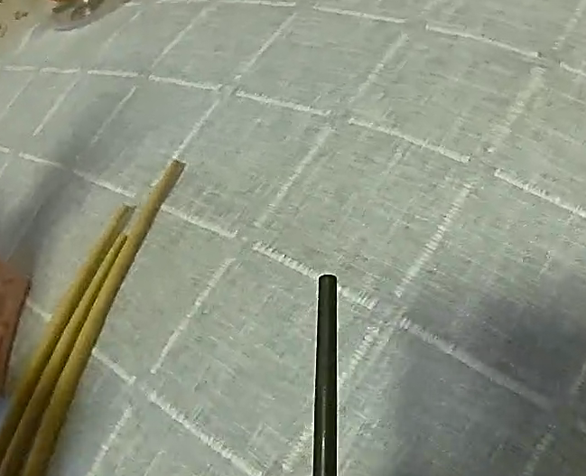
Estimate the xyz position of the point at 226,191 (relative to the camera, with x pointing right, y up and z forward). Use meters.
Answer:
(-0.030, 0.021, 0.249)

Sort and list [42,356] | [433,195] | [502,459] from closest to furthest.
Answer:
[502,459] < [433,195] < [42,356]

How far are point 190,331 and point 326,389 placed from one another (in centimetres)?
10.0

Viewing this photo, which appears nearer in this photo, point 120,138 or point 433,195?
point 433,195

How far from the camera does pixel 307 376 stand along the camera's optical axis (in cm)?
19.0

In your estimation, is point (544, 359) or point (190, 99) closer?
point (544, 359)

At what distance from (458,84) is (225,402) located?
6.59 inches

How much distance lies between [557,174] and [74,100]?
0.292 metres

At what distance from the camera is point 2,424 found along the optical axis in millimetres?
232

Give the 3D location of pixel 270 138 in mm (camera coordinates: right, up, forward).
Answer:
(-11, 47, 256)

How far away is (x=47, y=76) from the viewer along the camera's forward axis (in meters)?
0.385

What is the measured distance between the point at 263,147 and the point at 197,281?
0.070 m

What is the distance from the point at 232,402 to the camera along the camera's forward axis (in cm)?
19.5

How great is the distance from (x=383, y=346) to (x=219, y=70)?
0.617 ft

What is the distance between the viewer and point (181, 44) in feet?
1.077

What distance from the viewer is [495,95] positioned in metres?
0.227

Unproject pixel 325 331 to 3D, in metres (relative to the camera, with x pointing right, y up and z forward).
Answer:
(0.008, -0.024, 0.140)

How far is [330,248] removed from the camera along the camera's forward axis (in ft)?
0.702

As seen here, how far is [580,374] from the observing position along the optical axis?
0.516ft

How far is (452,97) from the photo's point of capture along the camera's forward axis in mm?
233

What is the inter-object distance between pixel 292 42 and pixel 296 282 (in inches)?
5.78

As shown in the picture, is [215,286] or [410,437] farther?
[215,286]

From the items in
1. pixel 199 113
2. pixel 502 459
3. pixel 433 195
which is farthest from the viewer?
pixel 199 113
